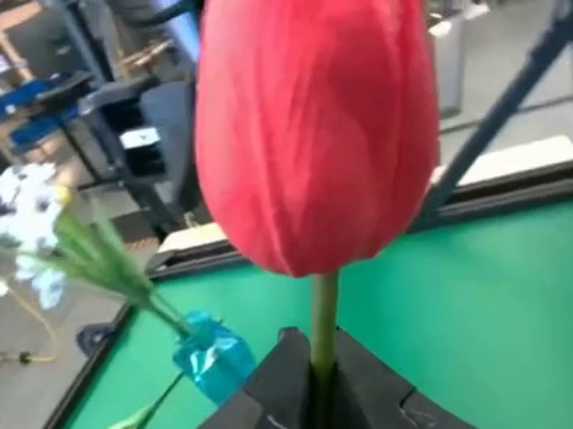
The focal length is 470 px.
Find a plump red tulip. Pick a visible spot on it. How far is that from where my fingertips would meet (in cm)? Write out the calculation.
Where the fingertips would meet: pixel (313, 349), depth: about 11.0 cm
Plump red tulip: pixel (315, 140), depth: about 7.4 cm
Forward = object depth - fingertip depth = 7.4 - 11.0 = -3.6 cm
Right of the fingertips: about -0.3 cm
Down from the fingertips: about -3.9 cm
Total distance = sqrt(forward^2 + right^2 + down^2) = sqrt((-3.6)^2 + (-0.3)^2 + (-3.9)^2) = 5.3 cm
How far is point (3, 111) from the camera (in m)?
5.20
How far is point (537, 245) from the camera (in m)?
0.58
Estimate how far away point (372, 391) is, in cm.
7.4
